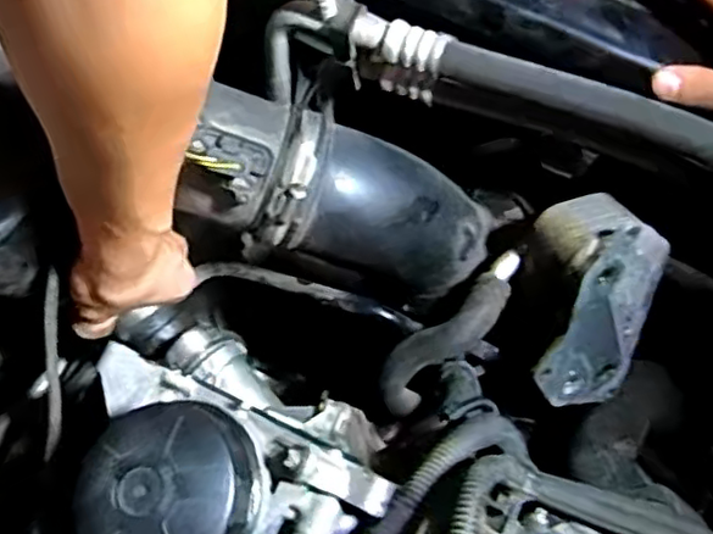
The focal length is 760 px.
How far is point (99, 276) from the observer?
0.427 meters

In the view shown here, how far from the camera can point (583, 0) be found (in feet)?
1.594

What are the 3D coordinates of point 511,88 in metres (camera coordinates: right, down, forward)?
(0.100, -0.116, 0.481)

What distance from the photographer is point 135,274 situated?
42.5cm

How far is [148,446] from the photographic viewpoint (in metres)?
0.375

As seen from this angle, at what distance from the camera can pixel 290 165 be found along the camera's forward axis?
1.475 feet

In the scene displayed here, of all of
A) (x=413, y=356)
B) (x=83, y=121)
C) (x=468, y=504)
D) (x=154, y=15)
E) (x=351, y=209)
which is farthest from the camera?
(x=413, y=356)

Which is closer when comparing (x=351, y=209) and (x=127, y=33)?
(x=127, y=33)

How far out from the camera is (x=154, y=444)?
37.5cm

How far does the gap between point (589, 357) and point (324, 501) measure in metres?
0.225

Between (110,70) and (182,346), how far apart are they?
0.257m

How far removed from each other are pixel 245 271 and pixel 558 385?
0.798 feet

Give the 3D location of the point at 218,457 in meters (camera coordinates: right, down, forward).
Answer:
(-0.064, 0.089, 0.365)

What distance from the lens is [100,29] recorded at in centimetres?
24.3

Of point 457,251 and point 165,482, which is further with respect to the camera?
point 457,251

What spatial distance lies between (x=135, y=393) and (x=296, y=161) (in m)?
0.159

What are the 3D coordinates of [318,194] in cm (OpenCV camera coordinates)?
(-2.2, -4.4, 45.6)

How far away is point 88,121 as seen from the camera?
0.291m

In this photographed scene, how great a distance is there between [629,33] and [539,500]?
28.9cm

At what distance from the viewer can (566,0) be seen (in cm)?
48.1

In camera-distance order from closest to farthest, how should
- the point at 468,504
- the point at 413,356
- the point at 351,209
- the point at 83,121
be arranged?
the point at 83,121
the point at 468,504
the point at 351,209
the point at 413,356

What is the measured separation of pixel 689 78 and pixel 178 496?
1.173 ft
